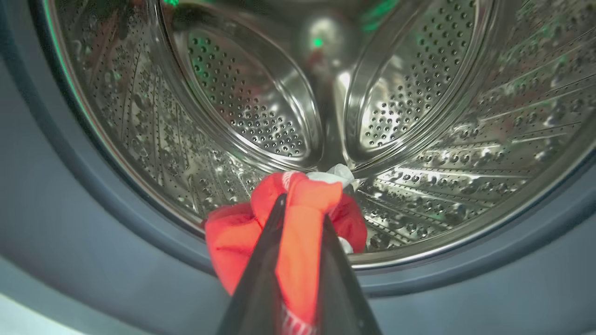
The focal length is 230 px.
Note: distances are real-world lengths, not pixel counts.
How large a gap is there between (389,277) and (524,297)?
76mm

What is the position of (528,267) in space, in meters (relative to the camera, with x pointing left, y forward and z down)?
(-0.129, 0.120, 0.048)

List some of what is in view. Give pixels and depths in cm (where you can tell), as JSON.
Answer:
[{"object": "steel drum", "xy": [252, 107]}, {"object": "red garment", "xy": [233, 247]}, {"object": "grey gasket", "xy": [70, 209], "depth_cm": 12.8}]

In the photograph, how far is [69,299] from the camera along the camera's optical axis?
0.11 meters

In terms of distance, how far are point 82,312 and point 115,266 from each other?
0.03m

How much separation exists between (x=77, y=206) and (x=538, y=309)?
26.3 cm

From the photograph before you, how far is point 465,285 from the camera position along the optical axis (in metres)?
0.14

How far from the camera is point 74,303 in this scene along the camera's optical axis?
11.1cm

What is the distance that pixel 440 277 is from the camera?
15.3 cm

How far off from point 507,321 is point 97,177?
26.7 centimetres

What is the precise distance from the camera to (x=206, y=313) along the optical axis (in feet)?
0.50

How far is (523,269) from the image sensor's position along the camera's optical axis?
4.81 inches

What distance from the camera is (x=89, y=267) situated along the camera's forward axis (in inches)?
4.88

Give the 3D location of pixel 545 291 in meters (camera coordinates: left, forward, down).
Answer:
(-0.129, 0.110, 0.056)

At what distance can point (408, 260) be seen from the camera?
16.6cm
